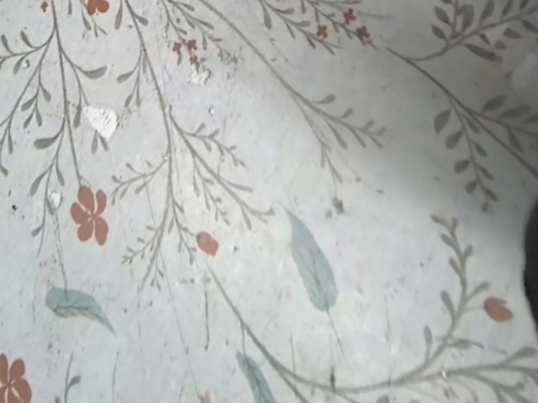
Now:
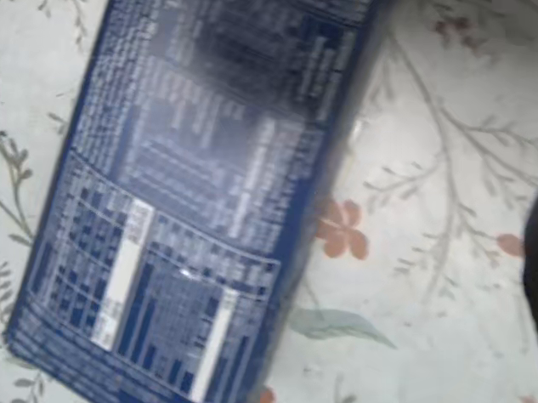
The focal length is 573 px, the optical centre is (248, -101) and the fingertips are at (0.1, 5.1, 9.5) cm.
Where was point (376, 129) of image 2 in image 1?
[125, 129]
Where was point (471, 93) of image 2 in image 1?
[191, 103]
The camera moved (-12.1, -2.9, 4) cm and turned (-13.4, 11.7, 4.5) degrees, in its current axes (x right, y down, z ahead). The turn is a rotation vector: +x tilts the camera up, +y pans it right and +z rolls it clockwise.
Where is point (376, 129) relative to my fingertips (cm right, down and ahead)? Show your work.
Same point in image 1: (125, 129)
Lens distortion: small
Corrected for the turn = (125, 129) rotated by (13.4, -11.7, -4.5) degrees = (21, 7)
Disparity in x = 21 − 376 = -355 px
Pixels from centre = 21 − 248 = -227 px
Depth = (focal length × move right − pixels from centre × move ahead) / disparity = (573 × (-12.1) − (-227) × 4) / (-355) = (-6933.3 − (-908)) / (-355) = -6025.3 / (-355) = 17.0 cm
Right of the camera ≈ 3.8 cm
Down from the camera ≈ 6.4 cm
From the fingertips = (right, down, depth) − fingertips = (3.8, 6.4, 17.0) − (0.1, 5.1, 9.5) = (3.7, 1.3, 7.5) cm
Between the fingers? no
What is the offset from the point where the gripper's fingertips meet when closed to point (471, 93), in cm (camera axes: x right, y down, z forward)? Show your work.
Same point in image 1: (191, 103)
Lens distortion: small
Corrected for the turn = (191, 103) rotated by (13.4, -11.7, -4.5) degrees = (86, -26)
Disparity in x = 86 − 471 = -385 px
Pixels from centre = 86 − 248 = -162 px
Depth = (focal length × move right − pixels from centre × move ahead) / disparity = (573 × (-12.1) − (-162) × 4) / (-385) = (-6933.3 − (-648)) / (-385) = -6285.3 / (-385) = 16.3 cm
Right of the camera ≈ 6.4 cm
Down from the camera ≈ 5.2 cm
From the fingertips = (right, down, depth) − fingertips = (6.4, 5.2, 16.3) − (0.1, 5.1, 9.5) = (6.3, 0.1, 6.8) cm
Between the fingers? no
